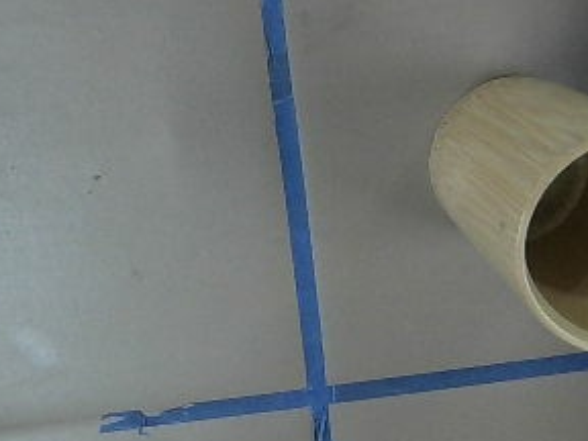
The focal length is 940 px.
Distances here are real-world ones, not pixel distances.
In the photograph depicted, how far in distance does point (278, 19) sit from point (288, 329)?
15.5 centimetres

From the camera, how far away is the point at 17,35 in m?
0.423

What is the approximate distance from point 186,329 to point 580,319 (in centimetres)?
19.3

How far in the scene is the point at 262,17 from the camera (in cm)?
43.1

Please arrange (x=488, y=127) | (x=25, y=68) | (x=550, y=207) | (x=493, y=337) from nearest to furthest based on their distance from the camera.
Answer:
(x=488, y=127)
(x=25, y=68)
(x=550, y=207)
(x=493, y=337)

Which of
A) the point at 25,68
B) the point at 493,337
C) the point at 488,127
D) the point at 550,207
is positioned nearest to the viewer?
the point at 488,127

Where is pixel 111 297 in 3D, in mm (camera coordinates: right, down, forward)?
(-90, 38, 466)

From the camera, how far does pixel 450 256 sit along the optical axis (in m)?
0.474

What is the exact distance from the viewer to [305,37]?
436 mm

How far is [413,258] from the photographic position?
1.552ft

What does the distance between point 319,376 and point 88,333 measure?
11.8 centimetres

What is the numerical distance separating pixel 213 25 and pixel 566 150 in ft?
0.573

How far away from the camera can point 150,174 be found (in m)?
0.449

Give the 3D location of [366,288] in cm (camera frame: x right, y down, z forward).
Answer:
(3.5, 3.3, 47.6)

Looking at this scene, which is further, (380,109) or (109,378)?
(109,378)

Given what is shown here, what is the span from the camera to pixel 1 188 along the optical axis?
1.458ft

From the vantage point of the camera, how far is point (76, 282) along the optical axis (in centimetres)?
46.2

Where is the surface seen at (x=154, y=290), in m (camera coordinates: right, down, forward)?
(-0.069, 0.035, 0.467)

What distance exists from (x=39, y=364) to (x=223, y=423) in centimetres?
9.8

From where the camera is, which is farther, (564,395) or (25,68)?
(564,395)

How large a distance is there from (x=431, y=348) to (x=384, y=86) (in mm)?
136

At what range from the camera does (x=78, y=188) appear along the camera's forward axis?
1.469 ft

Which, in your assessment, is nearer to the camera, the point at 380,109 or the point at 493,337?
the point at 380,109
